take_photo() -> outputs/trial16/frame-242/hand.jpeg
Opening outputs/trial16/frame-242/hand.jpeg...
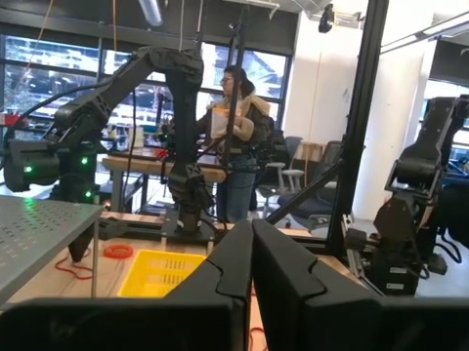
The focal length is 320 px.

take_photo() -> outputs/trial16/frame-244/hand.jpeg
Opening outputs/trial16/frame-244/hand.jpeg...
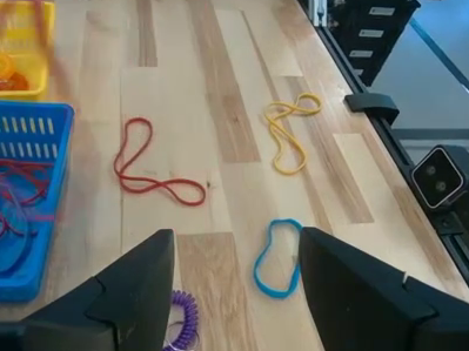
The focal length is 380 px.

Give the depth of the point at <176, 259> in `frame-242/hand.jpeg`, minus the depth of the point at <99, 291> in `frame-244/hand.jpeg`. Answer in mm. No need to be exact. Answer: 460 millimetres
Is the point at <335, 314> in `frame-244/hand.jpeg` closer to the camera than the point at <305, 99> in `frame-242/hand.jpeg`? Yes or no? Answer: Yes
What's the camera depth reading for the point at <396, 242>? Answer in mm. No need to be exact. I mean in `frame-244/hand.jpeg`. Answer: Around 337 millimetres
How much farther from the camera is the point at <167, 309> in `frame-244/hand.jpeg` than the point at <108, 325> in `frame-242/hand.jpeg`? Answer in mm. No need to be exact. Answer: 58 millimetres
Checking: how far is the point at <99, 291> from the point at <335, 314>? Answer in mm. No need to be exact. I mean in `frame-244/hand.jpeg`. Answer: Around 51 millimetres
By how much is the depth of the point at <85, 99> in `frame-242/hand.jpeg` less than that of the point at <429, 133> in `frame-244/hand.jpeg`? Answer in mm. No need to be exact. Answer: 1326 millimetres
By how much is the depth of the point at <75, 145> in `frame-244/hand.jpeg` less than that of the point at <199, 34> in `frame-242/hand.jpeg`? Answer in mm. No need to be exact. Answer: 3682 millimetres
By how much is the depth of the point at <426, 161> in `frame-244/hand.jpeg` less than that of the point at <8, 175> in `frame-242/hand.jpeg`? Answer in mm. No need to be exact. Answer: 87 millimetres
